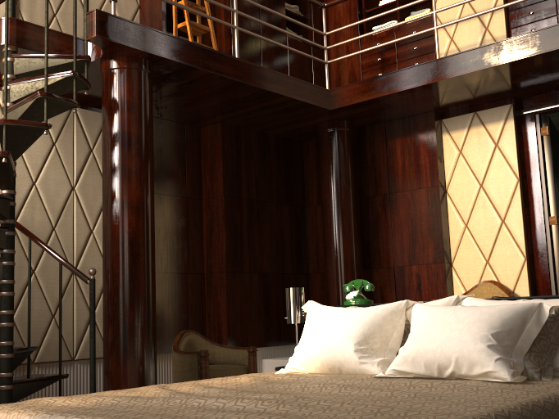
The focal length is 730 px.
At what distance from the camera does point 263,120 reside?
592cm

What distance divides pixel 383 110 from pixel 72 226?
2547mm

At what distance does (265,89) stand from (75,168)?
1442mm

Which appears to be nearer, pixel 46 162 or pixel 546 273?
pixel 46 162

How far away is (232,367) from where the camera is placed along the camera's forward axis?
4909 millimetres

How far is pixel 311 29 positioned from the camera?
18.7 ft

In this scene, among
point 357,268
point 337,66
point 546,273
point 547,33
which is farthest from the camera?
point 337,66

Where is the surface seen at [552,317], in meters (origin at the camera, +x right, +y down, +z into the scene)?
(0.95, 0.38, 2.55)

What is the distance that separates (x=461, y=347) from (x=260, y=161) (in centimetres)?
397

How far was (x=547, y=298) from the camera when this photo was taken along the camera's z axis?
2989 millimetres

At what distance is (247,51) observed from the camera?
5.97m

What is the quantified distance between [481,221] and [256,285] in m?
1.85

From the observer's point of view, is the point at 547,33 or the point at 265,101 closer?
the point at 547,33

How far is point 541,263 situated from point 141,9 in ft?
11.9

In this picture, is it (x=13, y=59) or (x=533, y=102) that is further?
(x=533, y=102)

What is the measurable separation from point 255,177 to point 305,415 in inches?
175

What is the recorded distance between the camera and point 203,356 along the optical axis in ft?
15.2

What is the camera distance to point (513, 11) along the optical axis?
18.5ft

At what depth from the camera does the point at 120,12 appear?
5.55 metres

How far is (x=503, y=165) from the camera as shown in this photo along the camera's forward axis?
18.1 ft

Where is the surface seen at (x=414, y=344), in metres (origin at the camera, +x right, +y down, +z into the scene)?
(0.47, 0.47, 2.52)

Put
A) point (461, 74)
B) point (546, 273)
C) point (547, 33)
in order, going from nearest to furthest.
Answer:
point (547, 33) → point (461, 74) → point (546, 273)

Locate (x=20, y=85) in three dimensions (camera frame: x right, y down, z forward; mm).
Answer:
(-1463, -702, 4092)
